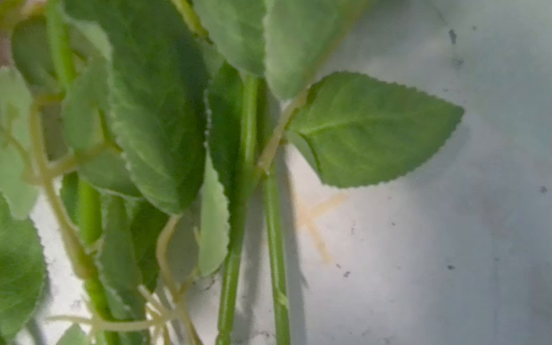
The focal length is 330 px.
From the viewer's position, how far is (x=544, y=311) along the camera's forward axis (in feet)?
0.395

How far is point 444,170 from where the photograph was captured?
123 mm

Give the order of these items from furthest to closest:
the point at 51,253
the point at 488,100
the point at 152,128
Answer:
the point at 488,100
the point at 51,253
the point at 152,128

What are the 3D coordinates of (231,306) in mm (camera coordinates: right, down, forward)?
(-14, 41, 102)

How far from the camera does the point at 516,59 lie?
13.2 cm

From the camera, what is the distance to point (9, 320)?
92 millimetres

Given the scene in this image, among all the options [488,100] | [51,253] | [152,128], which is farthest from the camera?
[488,100]

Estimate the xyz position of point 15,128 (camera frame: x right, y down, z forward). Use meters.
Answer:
(-0.070, -0.010, 0.090)

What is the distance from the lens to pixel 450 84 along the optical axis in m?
0.127

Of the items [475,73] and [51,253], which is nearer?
[51,253]

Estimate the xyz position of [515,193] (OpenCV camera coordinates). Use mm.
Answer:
(90, 8, 125)

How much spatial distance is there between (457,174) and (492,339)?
0.059 meters

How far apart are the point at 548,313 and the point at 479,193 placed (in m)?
0.051

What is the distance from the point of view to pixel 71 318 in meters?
0.101

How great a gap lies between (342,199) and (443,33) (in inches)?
2.66

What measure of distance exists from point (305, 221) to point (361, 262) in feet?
0.081

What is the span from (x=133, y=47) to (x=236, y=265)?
0.062 m

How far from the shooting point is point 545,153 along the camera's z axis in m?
0.128

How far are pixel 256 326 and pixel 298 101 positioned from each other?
70 mm

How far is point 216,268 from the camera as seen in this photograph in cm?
8.3

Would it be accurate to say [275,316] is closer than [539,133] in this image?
Yes

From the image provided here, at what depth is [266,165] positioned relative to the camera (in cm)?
10.9
